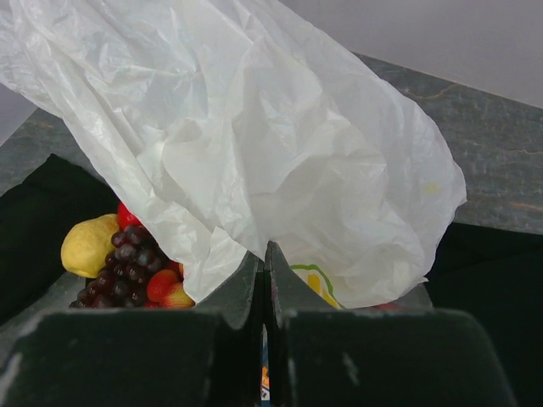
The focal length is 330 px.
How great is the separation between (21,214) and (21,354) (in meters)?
0.58

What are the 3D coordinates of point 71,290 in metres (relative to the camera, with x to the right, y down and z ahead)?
(-0.291, 0.126, 0.482)

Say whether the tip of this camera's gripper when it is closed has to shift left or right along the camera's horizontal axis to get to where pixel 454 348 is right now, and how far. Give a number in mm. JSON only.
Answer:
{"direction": "right", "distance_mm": 20}

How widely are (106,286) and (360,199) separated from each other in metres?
0.33

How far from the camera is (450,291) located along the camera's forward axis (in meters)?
0.38

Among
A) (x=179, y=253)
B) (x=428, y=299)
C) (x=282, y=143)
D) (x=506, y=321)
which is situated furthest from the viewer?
(x=428, y=299)

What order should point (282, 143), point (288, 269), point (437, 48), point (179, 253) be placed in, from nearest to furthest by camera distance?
point (288, 269), point (282, 143), point (179, 253), point (437, 48)

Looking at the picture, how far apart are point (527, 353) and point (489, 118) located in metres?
0.32

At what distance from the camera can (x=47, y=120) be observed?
0.63 meters

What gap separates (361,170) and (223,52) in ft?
0.29

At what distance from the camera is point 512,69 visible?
457 mm

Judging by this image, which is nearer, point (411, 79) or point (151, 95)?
point (151, 95)

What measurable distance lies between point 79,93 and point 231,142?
85 mm

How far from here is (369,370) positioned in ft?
0.10

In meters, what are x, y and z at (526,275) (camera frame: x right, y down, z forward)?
(0.289, 0.081, 0.369)

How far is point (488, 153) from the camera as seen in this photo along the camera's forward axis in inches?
18.25

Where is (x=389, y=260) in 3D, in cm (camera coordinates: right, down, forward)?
(5.9, 2.8, 16.3)

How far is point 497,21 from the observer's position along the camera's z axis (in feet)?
1.37

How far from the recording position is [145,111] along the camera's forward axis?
0.544 ft

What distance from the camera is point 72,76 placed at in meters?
0.17

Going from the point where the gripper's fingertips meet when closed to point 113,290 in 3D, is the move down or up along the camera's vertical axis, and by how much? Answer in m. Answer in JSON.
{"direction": "down", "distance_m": 0.078}

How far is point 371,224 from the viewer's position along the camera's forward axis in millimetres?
159

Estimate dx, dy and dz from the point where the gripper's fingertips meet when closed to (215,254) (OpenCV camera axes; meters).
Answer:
(-0.025, 0.004, 0.013)

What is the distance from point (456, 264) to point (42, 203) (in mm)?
581

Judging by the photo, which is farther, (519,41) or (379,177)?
(519,41)

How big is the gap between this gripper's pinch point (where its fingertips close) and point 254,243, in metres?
0.01

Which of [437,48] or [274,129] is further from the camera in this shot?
[437,48]
